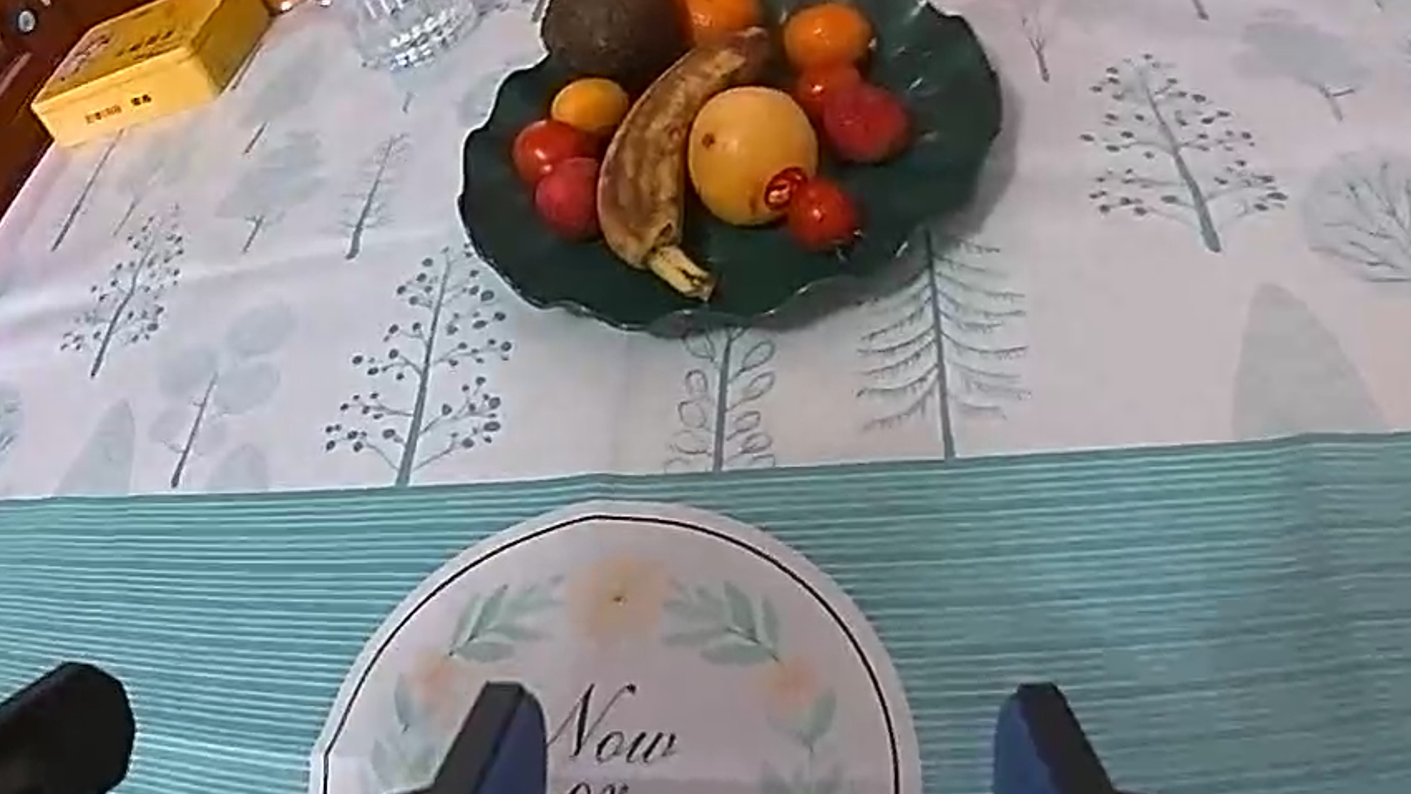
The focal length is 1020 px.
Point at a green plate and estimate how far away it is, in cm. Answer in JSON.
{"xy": [935, 65], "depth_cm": 43.4}
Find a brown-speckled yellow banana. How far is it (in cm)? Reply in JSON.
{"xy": [641, 170], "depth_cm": 39.5}
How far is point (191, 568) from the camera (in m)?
0.38
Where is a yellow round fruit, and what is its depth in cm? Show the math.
Pixel: (751, 133)
Edges: (700, 201), (796, 101)
Size in pixels = √((796 − 700)² + (201 − 101)²) = 139 px
True size ≈ 5.4 cm
Depth = focal length × true size / size in pixels = 1020 × 5.4 / 139 = 39.6 cm
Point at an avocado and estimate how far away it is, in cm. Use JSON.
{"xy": [613, 20], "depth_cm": 43.7}
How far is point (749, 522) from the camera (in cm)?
34.2
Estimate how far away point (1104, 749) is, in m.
0.28
